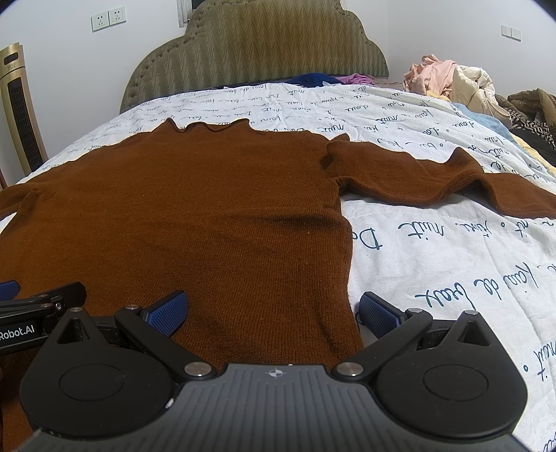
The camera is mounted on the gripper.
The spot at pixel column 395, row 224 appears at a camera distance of 19 cm.
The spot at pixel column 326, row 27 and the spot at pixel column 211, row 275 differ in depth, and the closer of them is the spot at pixel column 211, row 275.
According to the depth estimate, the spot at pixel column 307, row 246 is 17 cm from the camera.
